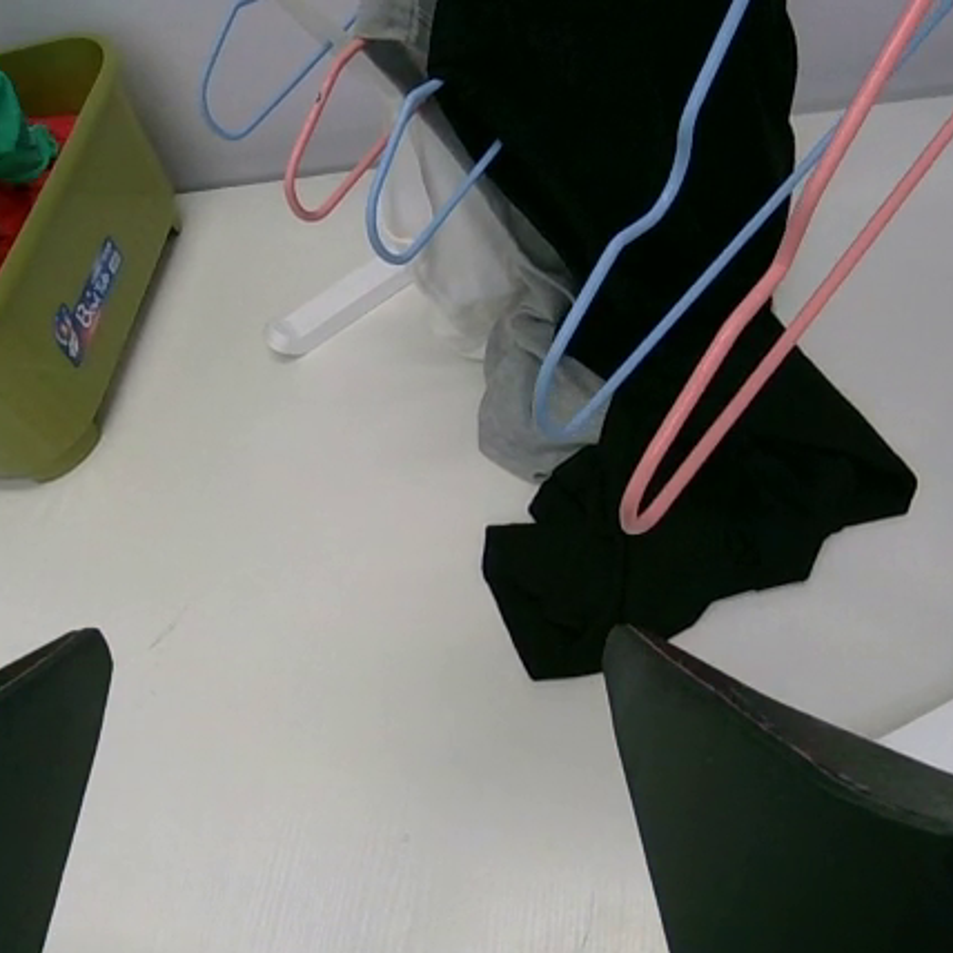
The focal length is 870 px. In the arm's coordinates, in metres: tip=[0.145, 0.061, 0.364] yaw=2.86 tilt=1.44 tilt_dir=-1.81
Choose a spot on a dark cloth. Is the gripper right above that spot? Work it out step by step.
Dark cloth: pixel (577, 83)
Going straight down, the gripper lands at: (572, 930)
Offset right in the image ≈ 0.066 m
Offset up in the image ≈ 0.278 m
Image right, in the arm's axes = (cos(yaw), sin(yaw)) = (cos(2.86), sin(2.86)) = (-0.961, 0.278)
Image up, in the arm's axes = (-sin(yaw), cos(yaw)) = (-0.278, -0.961)
Move = offset right × image right + offset up × image up = 0.066 × (-0.961, 0.278) + 0.278 × (-0.278, -0.961) = (-0.141, -0.249) m
Target = tip + move = (0.145, 0.061) + (-0.141, -0.249) = (0.004, -0.188) m
Distance to move = √((-0.141)² + (-0.249)²) = 0.286 m
Lined up (within 0.02 m)? 0.286 ≥ 0.02, so no
